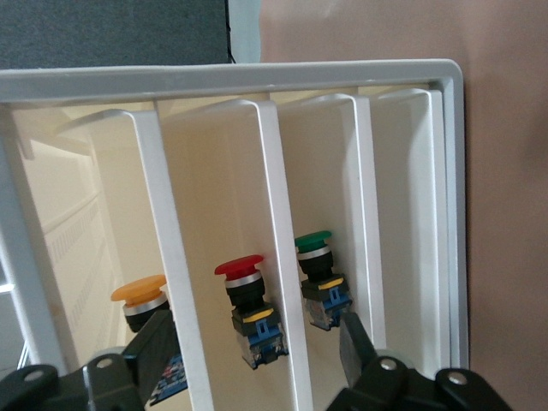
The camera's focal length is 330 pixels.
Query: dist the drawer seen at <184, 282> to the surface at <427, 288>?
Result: 20.7 cm
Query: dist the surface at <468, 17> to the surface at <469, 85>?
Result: 4.6 cm
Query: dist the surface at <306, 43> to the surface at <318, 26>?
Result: 3.7 cm
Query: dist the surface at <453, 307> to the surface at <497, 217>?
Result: 8.3 cm
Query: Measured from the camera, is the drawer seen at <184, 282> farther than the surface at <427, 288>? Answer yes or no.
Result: no
